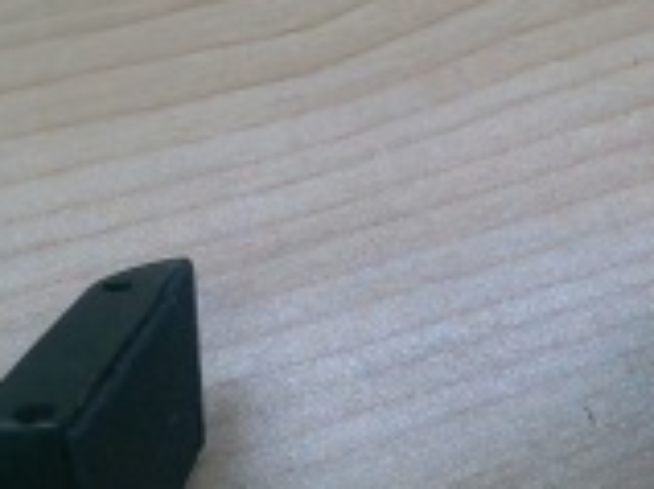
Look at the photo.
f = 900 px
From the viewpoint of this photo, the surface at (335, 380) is eleven centimetres away.
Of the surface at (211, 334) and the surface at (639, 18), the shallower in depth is the surface at (211, 334).
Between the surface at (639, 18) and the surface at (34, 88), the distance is ten centimetres.
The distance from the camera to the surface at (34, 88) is fourteen centimetres.
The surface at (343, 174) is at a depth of thirteen centimetres.
